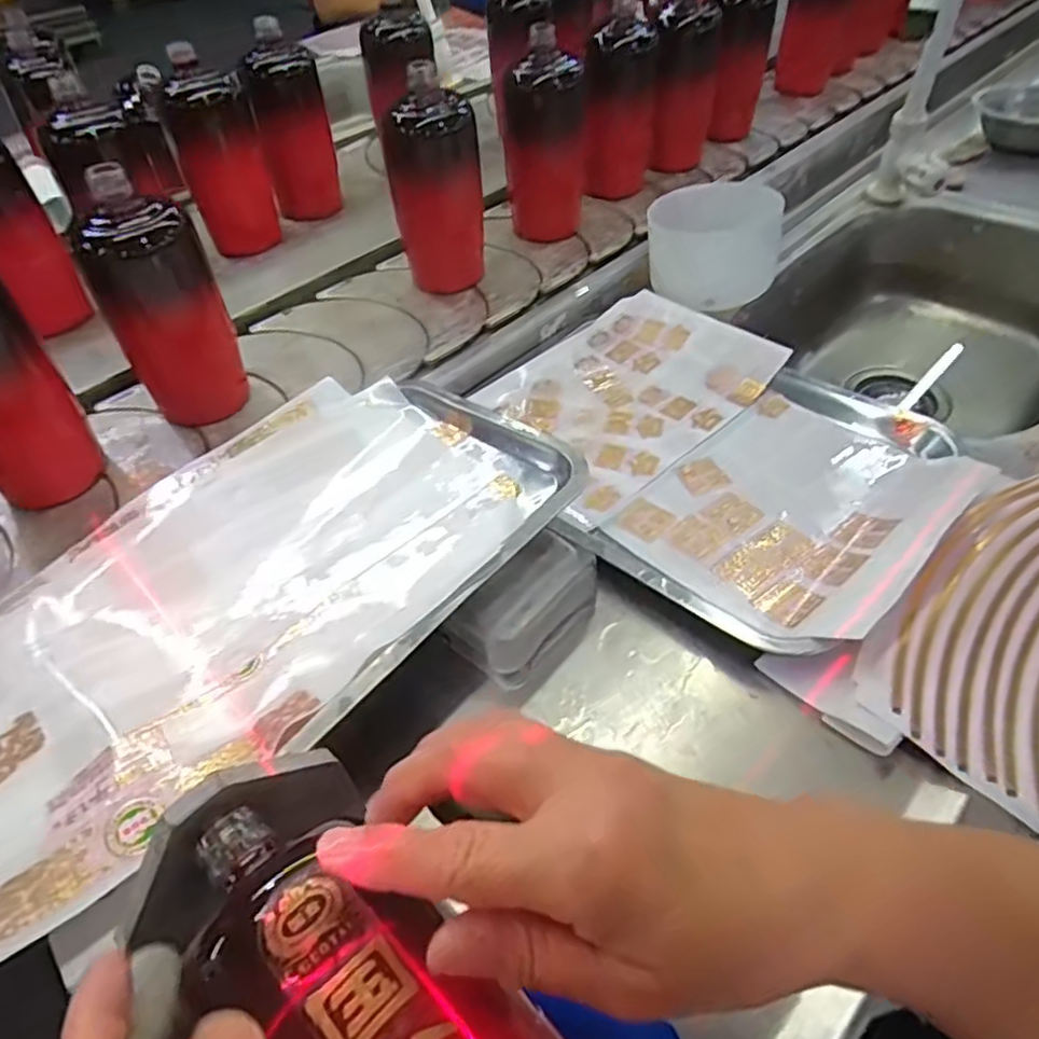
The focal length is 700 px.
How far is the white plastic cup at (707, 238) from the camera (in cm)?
69.1
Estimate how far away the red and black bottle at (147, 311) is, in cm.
53.2
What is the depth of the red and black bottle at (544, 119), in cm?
73.7
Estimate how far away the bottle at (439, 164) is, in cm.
65.9
